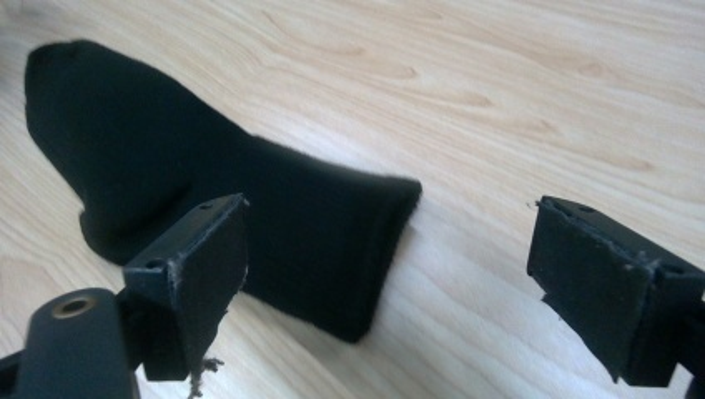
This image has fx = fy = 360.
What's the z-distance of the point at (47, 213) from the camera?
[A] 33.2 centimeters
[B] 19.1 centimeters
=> B
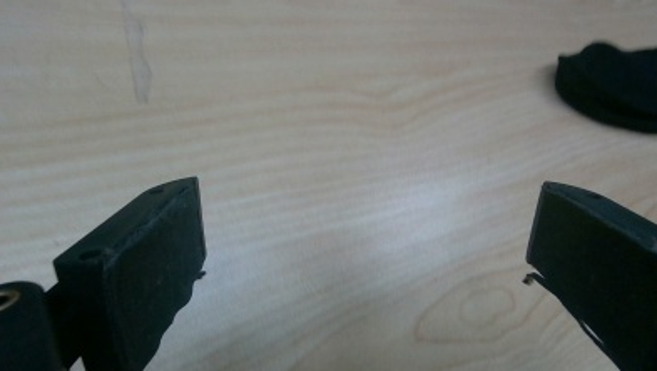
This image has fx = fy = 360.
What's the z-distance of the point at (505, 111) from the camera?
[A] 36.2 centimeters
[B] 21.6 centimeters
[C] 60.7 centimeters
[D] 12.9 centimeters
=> B
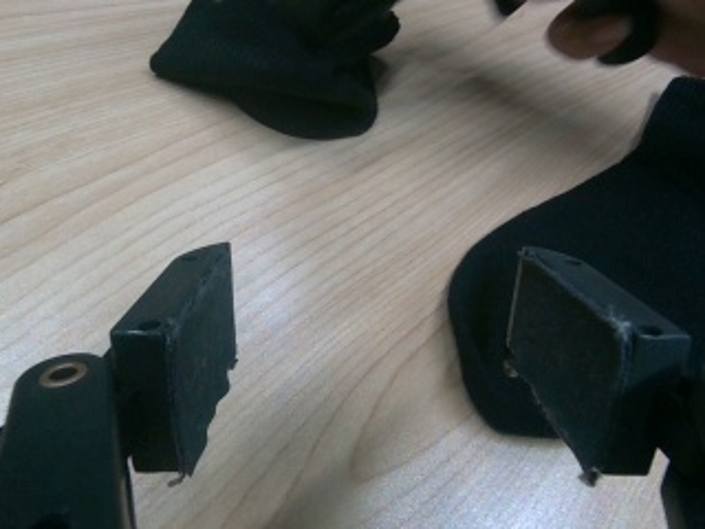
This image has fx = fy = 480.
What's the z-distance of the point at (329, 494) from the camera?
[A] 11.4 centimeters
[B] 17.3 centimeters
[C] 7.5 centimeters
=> A
